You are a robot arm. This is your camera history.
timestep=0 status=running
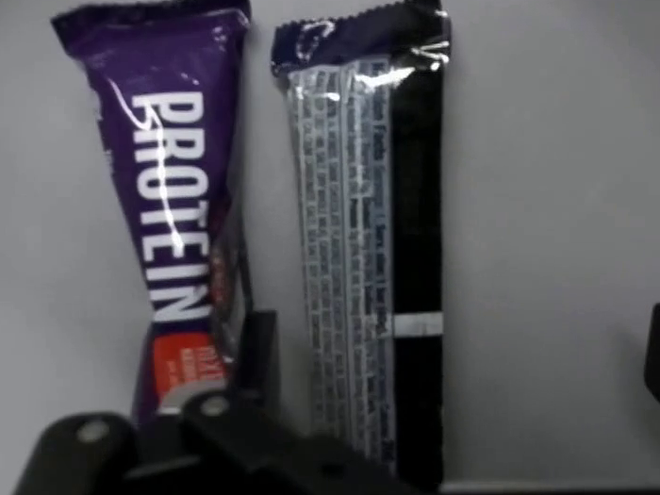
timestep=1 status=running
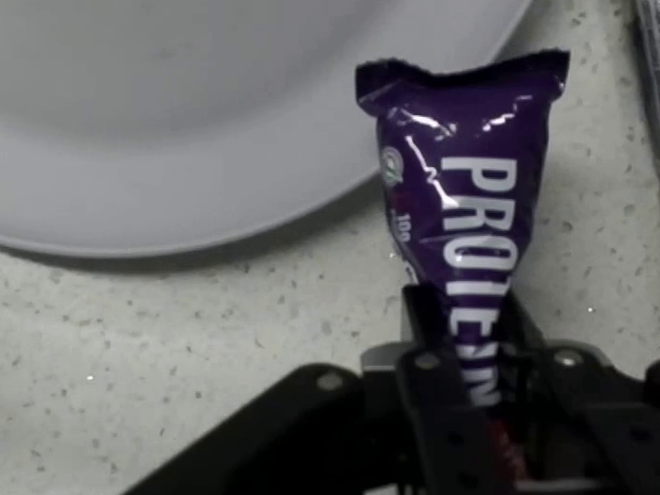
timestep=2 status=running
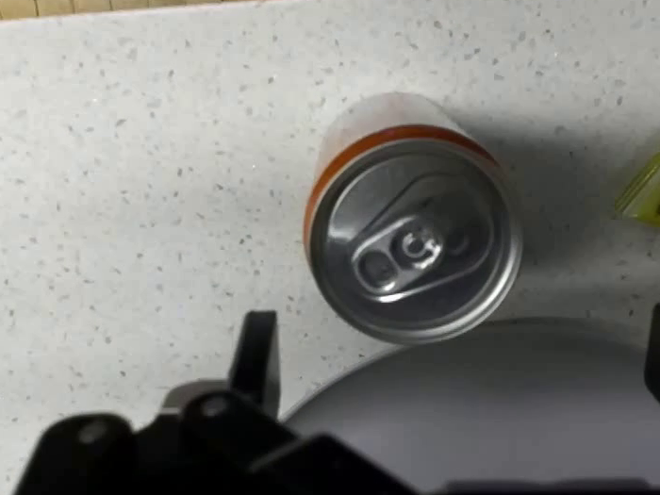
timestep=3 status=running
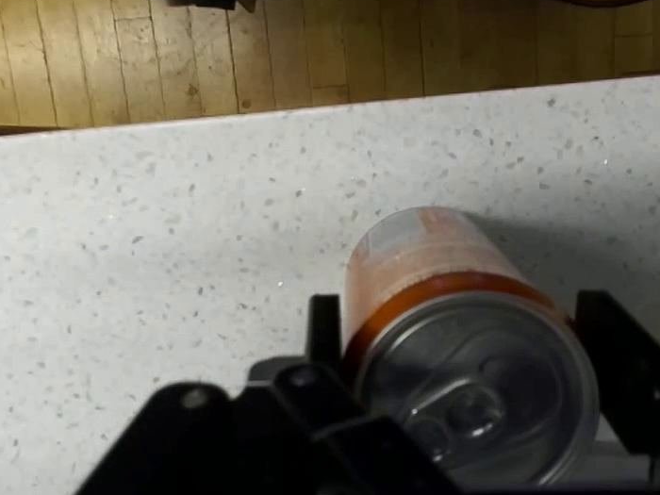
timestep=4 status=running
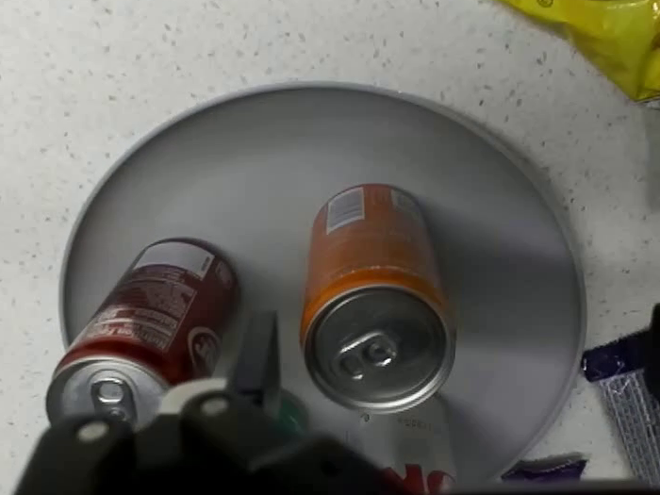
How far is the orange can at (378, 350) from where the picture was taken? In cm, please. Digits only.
23.9
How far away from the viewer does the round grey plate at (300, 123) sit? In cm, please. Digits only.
31.2
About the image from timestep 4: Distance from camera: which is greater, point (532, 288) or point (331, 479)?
point (532, 288)
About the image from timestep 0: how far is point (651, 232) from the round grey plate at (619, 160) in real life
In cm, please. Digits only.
2.2
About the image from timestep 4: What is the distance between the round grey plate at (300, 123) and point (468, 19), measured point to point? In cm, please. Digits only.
8.4
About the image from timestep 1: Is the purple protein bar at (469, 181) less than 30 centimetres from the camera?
Yep
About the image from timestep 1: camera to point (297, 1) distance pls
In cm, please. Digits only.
19.8
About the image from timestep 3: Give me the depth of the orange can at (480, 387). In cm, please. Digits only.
15.1
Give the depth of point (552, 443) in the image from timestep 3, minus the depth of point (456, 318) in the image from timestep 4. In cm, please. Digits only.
-19.7
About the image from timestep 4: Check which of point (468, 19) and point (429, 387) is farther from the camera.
point (468, 19)
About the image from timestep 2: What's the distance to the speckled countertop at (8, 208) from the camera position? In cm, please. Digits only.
27.7
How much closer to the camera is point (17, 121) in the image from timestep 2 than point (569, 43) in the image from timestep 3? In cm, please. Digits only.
85.8
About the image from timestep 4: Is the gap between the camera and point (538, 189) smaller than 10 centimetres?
Nope
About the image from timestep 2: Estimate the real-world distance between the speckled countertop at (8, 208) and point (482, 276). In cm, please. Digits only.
19.5
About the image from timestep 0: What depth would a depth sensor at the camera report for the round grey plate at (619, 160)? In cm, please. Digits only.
18.6
